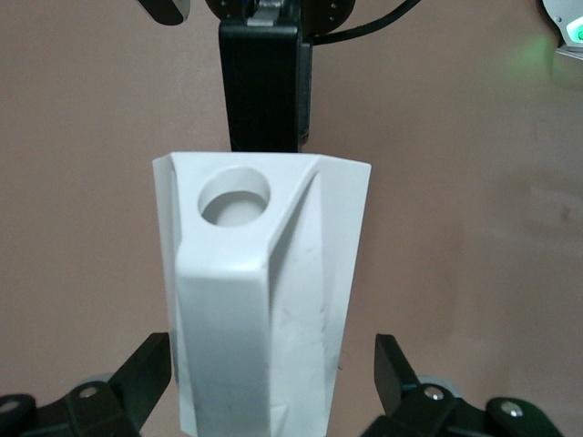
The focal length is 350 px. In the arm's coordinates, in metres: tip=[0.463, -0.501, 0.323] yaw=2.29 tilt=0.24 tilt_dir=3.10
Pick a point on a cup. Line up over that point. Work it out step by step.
Cup: pixel (259, 299)
Going straight down, the gripper lands at: (272, 355)
Offset right in the image ≈ -0.010 m
Offset up in the image ≈ 0.034 m
Image right, in the arm's axes = (cos(yaw), sin(yaw)) = (cos(2.29), sin(2.29)) = (-0.659, 0.752)
Image up, in the arm's axes = (-sin(yaw), cos(yaw)) = (-0.752, -0.659)
Move = offset right × image right + offset up × image up = -0.010 × (-0.659, 0.752) + 0.034 × (-0.752, -0.659) = (-0.019, -0.030) m
Target = tip + move = (0.463, -0.501) + (-0.019, -0.030) = (0.444, -0.531) m
Length of the move = √((-0.019)² + (-0.030)²) = 0.036 m
Lined up to begin with (within 0.02 m)? 0.036 ≥ 0.02, so no
